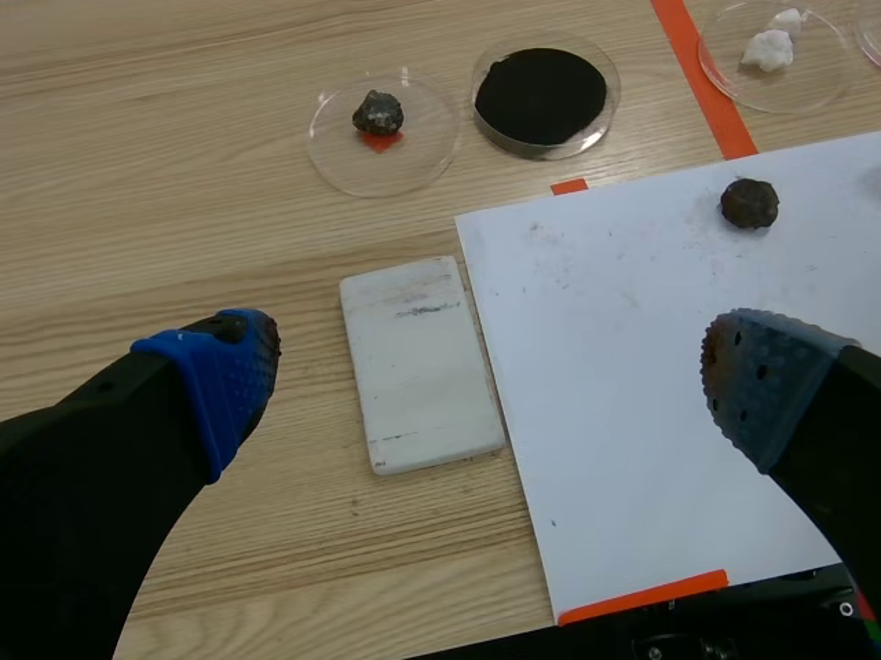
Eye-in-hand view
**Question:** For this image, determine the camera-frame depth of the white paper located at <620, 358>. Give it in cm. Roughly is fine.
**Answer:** 27 cm

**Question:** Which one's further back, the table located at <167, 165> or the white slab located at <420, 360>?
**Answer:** the table

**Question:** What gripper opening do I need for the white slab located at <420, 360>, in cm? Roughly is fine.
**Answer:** 6 cm

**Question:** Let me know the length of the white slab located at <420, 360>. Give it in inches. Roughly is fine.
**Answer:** 4 in

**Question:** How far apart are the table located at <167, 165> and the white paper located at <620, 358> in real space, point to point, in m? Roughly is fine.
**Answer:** 0.28 m

